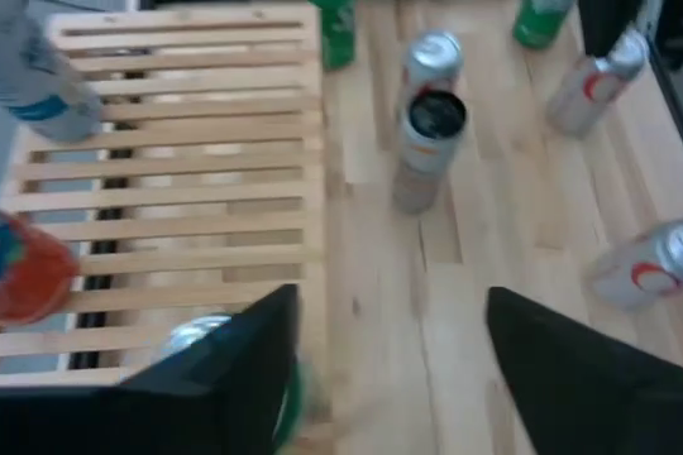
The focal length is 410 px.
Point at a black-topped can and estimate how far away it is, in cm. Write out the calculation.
Position in the image: (433, 125)
Edges: (401, 144), (452, 159)
Size in the image = sqrt((452 - 401)^2 + (159 - 144)^2) = 53 px
Actual size ≈ 5.0 cm
Distance from the camera = focal length * actual size / size in the image = 410 * 5.0 / 53 = 38.7 cm
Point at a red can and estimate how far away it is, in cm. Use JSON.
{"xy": [12, 264], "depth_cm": 23.4}
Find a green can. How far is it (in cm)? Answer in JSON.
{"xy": [534, 29], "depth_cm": 55.9}
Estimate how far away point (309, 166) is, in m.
0.328
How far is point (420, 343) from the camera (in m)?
0.440
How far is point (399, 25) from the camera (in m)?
0.608
